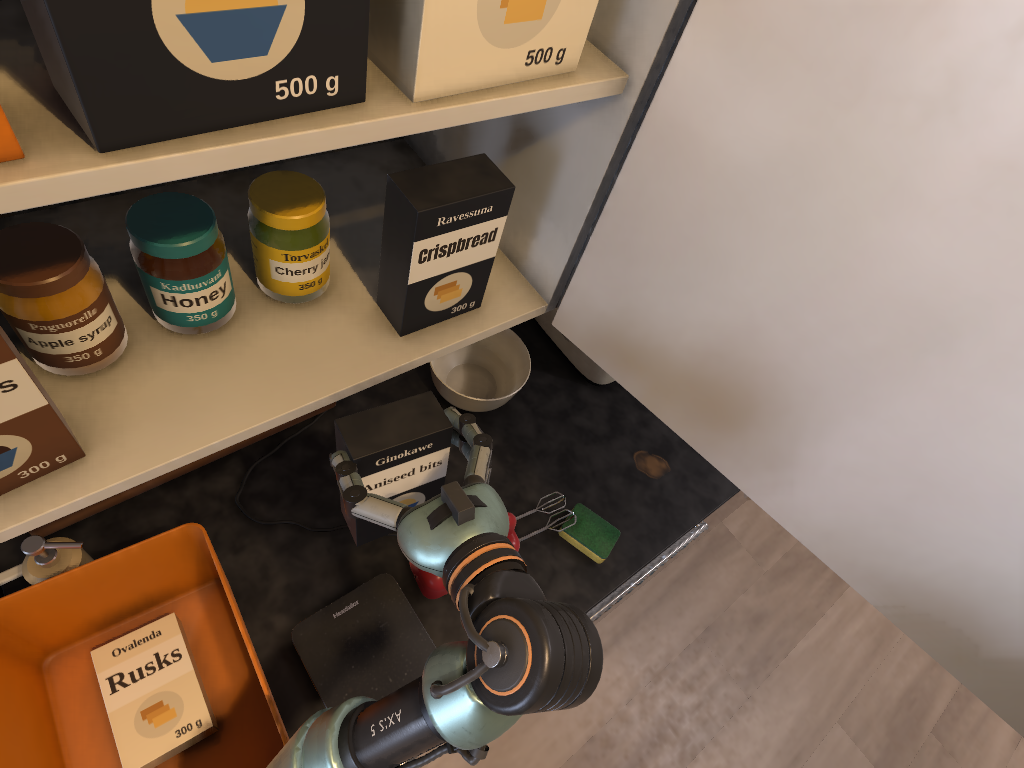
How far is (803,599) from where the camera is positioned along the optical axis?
214.4cm

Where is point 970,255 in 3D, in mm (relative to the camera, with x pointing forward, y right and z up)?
(374, 288, 81)

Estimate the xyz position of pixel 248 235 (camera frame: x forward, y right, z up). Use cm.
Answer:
(62.7, -27.8, 15.7)

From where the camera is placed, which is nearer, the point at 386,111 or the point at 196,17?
the point at 196,17

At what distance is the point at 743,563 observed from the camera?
85.38 inches

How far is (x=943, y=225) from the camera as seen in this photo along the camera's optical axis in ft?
1.231

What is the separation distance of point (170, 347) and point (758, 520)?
7.327ft

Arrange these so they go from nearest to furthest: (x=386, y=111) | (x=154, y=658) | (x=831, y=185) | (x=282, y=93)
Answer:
(x=282, y=93) → (x=386, y=111) → (x=831, y=185) → (x=154, y=658)

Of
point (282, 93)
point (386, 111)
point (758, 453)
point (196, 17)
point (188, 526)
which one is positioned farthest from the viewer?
point (188, 526)

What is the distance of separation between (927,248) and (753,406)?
0.650 ft

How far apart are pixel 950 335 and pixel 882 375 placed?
56mm

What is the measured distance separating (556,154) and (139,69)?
37.7 centimetres

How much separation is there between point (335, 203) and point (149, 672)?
2.117 feet

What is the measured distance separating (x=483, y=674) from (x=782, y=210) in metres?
0.385

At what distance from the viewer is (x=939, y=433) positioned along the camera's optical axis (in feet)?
1.454

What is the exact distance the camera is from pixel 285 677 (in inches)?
33.46

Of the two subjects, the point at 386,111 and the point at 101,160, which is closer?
the point at 101,160

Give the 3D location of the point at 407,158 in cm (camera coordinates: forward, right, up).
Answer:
(76.5, -13.5, 29.0)

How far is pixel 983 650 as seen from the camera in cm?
51.2

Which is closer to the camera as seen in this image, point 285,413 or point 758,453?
point 285,413

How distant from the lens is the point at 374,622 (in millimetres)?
903

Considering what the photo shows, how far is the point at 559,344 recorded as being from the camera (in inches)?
51.36

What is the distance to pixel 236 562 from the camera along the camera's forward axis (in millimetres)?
921
